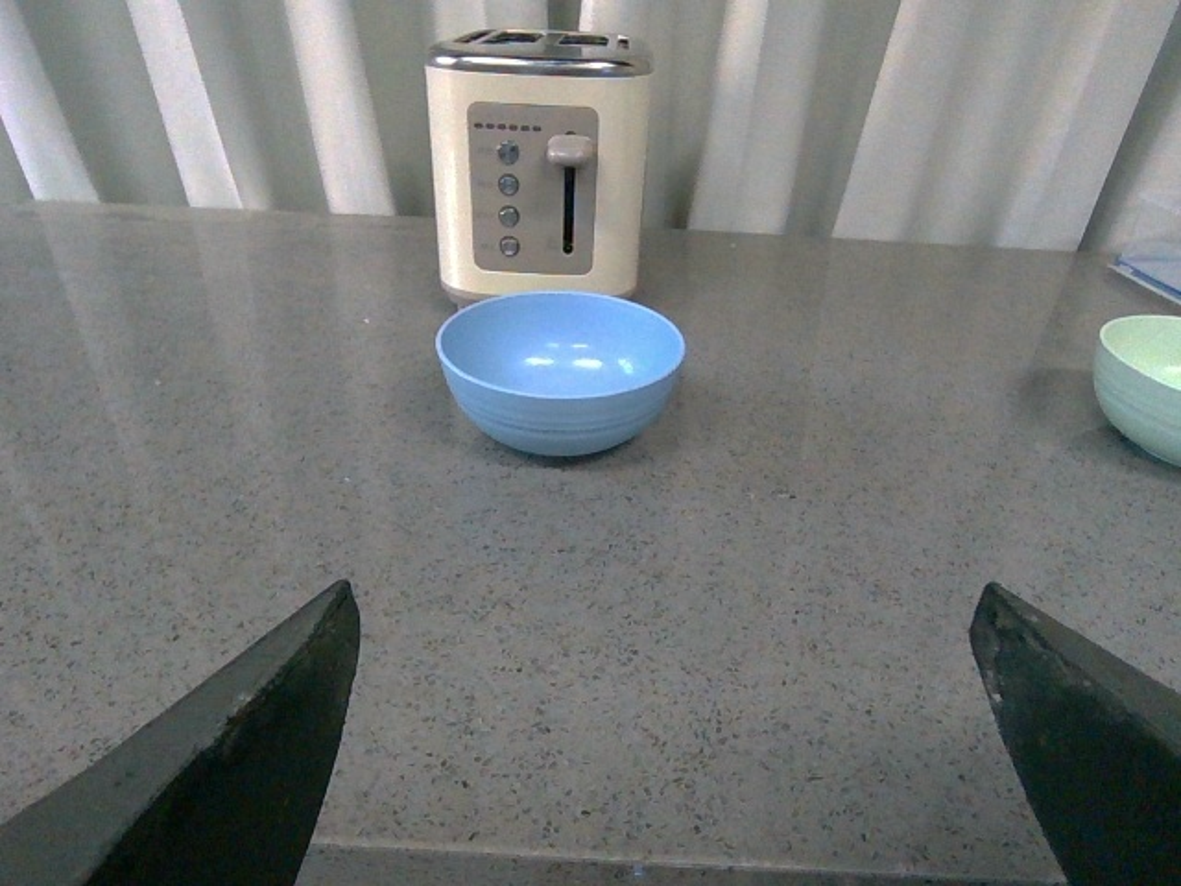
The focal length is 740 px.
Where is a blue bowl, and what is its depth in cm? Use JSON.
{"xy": [560, 373], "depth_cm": 45.2}
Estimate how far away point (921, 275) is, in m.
0.703
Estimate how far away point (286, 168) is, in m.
0.794
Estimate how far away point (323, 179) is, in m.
0.785
